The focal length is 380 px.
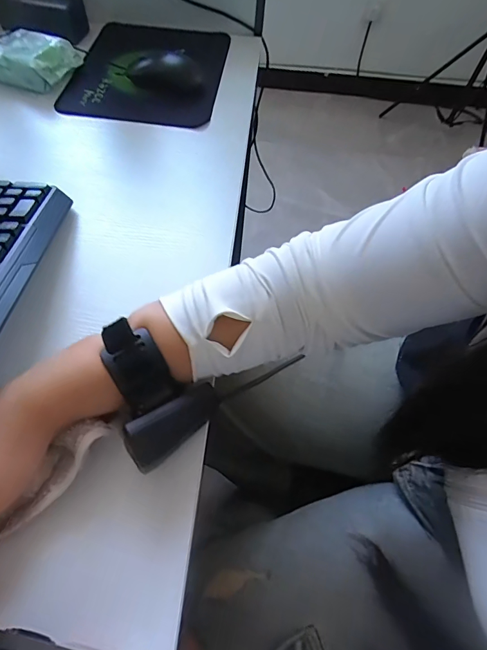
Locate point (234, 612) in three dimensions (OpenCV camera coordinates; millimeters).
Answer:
(-11, 295, 409)

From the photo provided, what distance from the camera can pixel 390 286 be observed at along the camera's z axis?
23.8 cm

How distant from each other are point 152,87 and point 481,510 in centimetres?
58.4

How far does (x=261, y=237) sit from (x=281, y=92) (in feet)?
3.992

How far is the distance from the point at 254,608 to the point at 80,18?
2.647 ft

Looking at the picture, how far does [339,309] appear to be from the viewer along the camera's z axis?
260 millimetres

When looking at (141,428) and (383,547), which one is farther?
(383,547)

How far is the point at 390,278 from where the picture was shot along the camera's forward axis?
0.236m

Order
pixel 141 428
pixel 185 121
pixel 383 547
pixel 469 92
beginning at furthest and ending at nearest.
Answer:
1. pixel 469 92
2. pixel 185 121
3. pixel 383 547
4. pixel 141 428

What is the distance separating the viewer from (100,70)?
1.709ft

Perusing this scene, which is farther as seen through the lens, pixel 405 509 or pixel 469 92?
pixel 469 92

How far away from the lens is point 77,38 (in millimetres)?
554

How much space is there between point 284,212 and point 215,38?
824 millimetres

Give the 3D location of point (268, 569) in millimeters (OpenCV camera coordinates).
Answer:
(26, 261, 425)

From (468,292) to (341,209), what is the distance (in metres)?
1.328

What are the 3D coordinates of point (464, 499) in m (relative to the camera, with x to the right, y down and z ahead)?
(0.142, 0.111, 0.259)

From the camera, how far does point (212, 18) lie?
0.586 m

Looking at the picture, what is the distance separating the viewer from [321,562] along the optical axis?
1.363ft

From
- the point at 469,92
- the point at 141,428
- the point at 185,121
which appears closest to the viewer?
the point at 141,428

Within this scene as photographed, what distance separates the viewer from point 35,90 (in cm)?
48.1

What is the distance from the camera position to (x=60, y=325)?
20.98 inches

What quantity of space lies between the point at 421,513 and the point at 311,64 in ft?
6.696

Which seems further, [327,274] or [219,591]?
[219,591]
